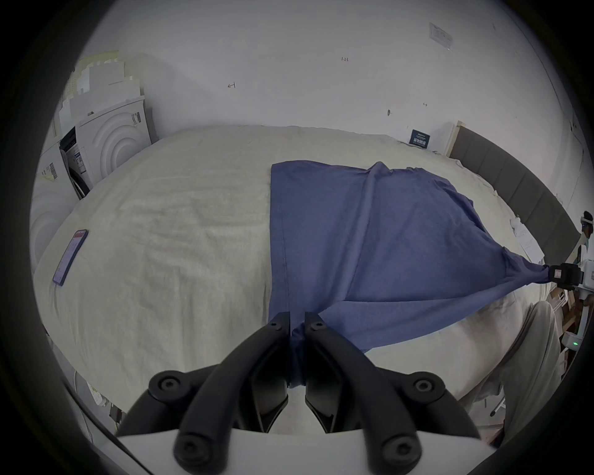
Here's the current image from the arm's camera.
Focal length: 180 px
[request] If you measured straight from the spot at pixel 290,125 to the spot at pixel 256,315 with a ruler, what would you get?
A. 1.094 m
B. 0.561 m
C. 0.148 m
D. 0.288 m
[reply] A. 1.094 m
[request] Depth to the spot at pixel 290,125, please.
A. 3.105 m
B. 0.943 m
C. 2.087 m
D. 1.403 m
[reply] B. 0.943 m
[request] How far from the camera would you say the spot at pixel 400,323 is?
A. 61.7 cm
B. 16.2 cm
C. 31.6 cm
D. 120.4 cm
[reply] B. 16.2 cm
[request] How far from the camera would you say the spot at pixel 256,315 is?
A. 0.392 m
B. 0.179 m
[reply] B. 0.179 m
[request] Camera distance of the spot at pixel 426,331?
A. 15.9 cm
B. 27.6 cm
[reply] A. 15.9 cm
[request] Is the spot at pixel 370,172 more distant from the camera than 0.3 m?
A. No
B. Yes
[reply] B. Yes
